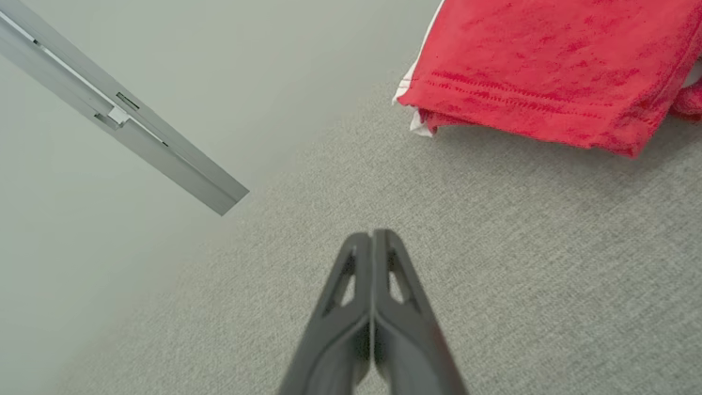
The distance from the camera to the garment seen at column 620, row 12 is 17.9 cm.
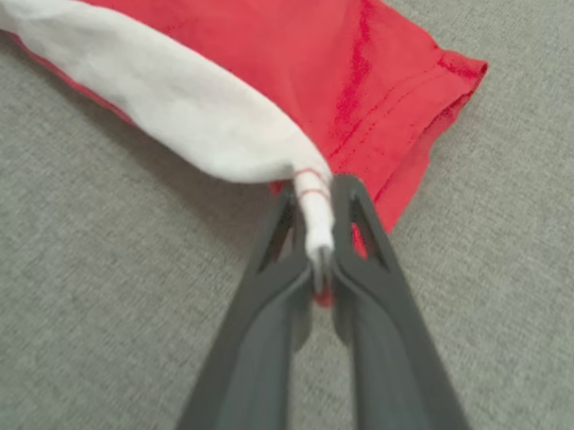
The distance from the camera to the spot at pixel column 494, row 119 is 20.3 cm.
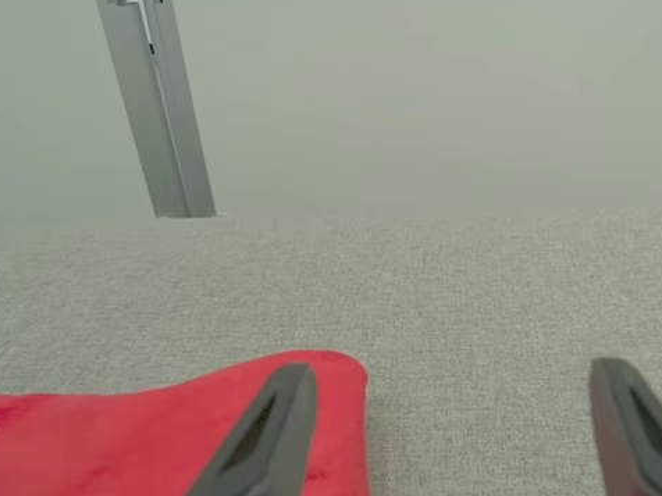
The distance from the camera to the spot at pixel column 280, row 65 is 75.0 cm.
